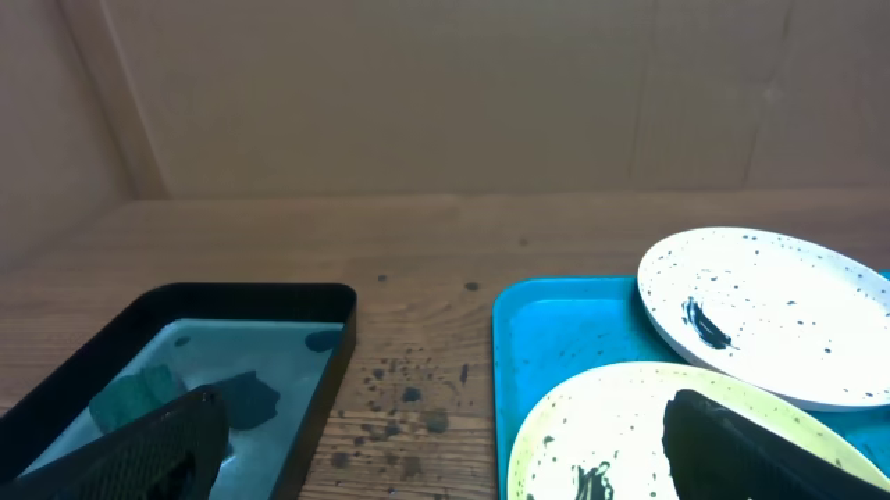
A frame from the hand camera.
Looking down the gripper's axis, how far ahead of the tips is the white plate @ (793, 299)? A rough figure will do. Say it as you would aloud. two hundred thirty-one millimetres
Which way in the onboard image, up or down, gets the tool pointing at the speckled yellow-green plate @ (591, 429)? down
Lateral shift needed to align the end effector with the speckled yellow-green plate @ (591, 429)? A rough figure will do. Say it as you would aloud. right: ninety millimetres
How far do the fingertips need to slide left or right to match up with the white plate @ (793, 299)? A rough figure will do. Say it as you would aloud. right: two hundred seventy-five millimetres
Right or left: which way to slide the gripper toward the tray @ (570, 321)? right
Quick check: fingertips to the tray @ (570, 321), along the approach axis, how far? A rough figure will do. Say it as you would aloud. two hundred thirty-six millimetres
